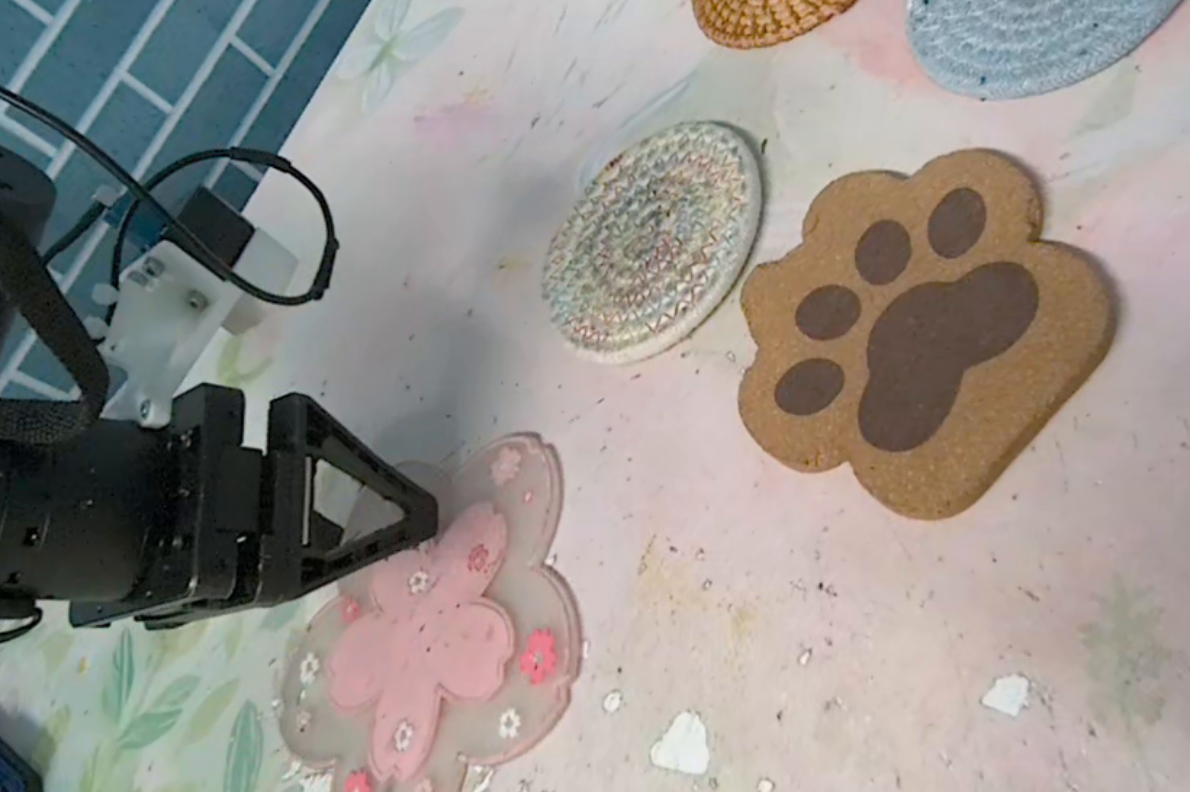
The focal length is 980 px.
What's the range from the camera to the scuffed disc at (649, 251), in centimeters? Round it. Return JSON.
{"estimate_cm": 41}
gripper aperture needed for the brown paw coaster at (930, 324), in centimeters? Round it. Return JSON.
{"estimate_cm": 11}
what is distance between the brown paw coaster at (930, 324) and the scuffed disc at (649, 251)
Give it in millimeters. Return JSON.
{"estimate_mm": 134}
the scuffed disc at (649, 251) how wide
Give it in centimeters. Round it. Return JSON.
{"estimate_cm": 11}
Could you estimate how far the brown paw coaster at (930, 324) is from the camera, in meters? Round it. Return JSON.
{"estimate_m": 0.32}
